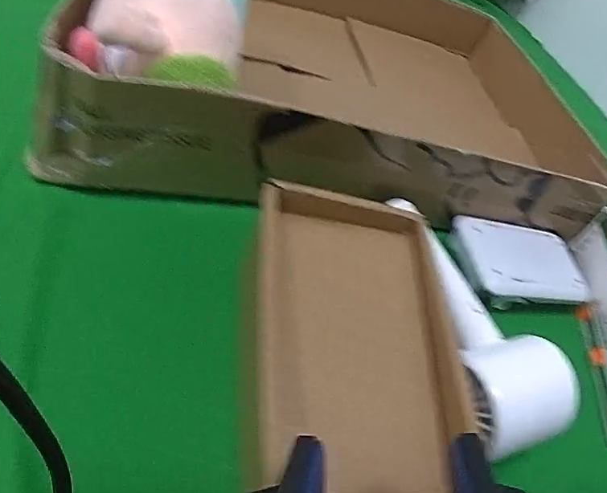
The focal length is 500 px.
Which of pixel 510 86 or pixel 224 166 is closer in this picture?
pixel 224 166

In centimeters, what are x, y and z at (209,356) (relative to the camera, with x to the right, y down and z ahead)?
(-4.6, 5.2, 23.2)

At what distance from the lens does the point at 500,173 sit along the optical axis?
321mm

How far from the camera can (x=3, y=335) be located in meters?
0.20

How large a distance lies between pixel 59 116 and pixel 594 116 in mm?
846

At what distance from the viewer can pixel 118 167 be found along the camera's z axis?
0.28 metres

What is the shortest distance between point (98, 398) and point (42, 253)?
0.09 m

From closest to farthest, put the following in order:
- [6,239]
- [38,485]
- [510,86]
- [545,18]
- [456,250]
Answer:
[38,485] → [6,239] → [456,250] → [510,86] → [545,18]

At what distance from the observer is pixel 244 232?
29.2 cm

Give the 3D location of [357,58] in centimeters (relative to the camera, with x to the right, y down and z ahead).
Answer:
(5.1, -20.4, 50.5)

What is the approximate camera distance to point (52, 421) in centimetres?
18.7

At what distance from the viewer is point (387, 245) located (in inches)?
9.39

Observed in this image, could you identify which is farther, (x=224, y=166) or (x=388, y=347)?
(x=224, y=166)

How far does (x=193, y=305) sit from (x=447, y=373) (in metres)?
0.13

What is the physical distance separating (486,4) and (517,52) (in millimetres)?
676

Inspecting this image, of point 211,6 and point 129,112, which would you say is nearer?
point 129,112

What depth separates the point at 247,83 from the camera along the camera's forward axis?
404mm

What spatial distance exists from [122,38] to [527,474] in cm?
34.3

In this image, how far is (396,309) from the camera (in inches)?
8.54

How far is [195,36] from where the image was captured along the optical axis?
0.28 metres

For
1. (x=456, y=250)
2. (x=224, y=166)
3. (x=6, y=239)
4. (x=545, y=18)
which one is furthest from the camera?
(x=545, y=18)

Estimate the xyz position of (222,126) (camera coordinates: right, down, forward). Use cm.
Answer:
(-4.6, -6.7, 27.0)

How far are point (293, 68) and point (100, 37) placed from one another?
0.22m
